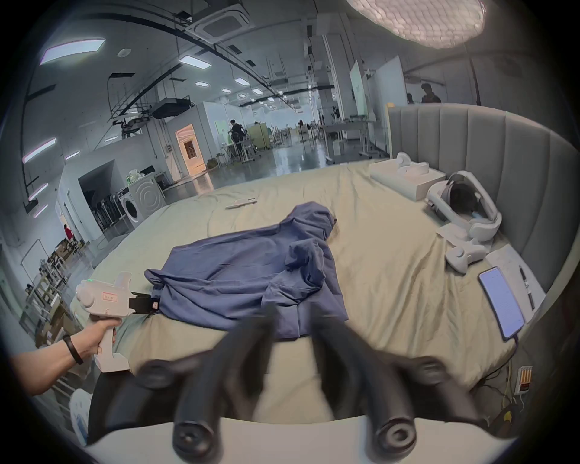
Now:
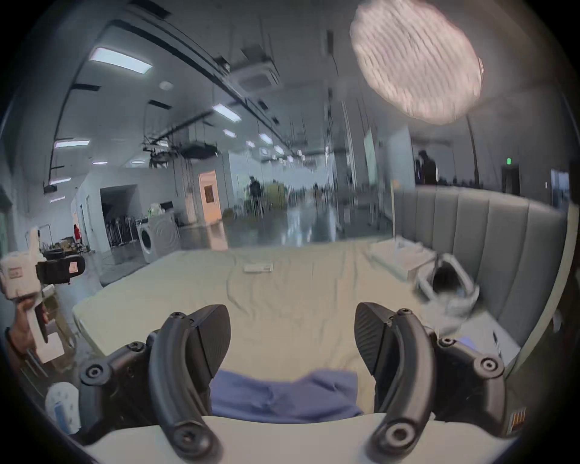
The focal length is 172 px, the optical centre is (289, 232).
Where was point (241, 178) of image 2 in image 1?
[220, 125]
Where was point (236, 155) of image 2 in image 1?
[212, 103]
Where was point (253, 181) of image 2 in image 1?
[233, 125]
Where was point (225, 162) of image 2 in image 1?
[201, 112]
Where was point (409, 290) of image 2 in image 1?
[420, 209]
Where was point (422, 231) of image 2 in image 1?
[426, 152]
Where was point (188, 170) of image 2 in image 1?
[164, 130]
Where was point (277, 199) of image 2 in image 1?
[261, 141]
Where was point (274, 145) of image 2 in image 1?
[252, 88]
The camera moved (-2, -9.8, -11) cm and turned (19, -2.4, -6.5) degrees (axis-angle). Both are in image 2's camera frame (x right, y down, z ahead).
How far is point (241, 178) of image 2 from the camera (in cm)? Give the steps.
Same point in image 1: (220, 125)
Lens distortion: too large to triangulate
Depth by eye ≈ 691.3 cm
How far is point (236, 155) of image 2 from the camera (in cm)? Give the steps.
Same point in image 1: (212, 103)
Lens distortion: too large to triangulate
Depth by eye ≈ 673.2 cm
